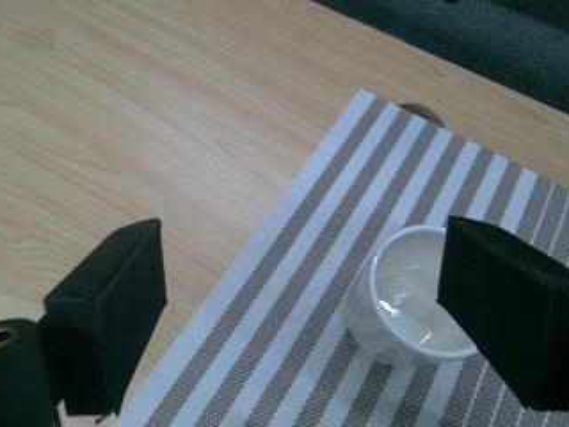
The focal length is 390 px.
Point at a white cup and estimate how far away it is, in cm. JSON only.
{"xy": [404, 312], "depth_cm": 22.3}
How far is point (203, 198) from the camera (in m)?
0.272
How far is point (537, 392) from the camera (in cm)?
6.7
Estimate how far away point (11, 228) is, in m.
0.259
